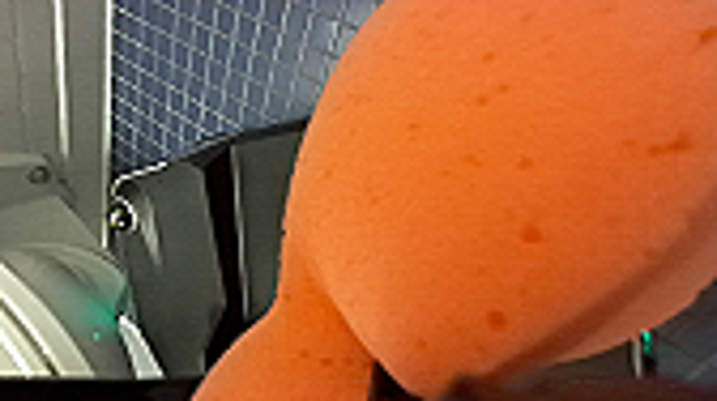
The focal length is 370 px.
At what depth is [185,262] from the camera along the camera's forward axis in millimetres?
509

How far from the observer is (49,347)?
530 mm

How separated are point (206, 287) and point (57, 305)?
0.291m

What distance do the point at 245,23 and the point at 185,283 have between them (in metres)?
0.468

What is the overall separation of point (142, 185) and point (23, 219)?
1.859 ft

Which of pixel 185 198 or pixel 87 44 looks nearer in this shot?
pixel 185 198

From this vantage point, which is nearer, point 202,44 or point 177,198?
point 177,198

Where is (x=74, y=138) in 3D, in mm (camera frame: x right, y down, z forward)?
(-698, -166, 944)

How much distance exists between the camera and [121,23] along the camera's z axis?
0.846 meters

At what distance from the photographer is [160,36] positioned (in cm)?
79.7

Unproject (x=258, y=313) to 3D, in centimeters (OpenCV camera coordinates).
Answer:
(-11.9, 14.6, 49.3)

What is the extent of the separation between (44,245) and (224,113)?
0.492 meters

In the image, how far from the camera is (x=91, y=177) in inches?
40.64

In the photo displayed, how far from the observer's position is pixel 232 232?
0.490 metres

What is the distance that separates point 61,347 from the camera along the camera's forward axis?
0.537 meters

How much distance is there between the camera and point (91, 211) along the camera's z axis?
1.085m

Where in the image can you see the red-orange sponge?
[501,181]
